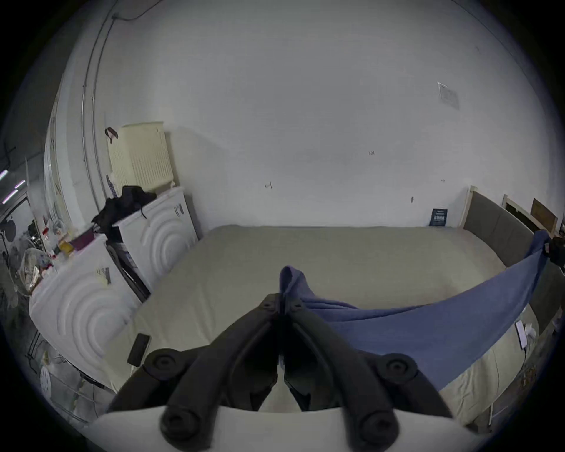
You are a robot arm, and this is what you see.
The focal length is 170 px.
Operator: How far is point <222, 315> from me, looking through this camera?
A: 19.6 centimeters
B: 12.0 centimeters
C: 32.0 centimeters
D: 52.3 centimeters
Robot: D: 52.3 centimeters
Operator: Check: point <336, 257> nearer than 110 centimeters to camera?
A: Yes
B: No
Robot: A: Yes
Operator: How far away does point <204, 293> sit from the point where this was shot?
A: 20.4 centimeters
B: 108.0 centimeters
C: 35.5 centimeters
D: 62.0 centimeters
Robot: D: 62.0 centimeters
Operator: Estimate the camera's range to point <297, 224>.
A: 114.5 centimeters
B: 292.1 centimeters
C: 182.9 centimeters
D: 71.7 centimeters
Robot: A: 114.5 centimeters
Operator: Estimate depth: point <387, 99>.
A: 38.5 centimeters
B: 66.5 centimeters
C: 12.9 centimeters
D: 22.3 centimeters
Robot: B: 66.5 centimeters
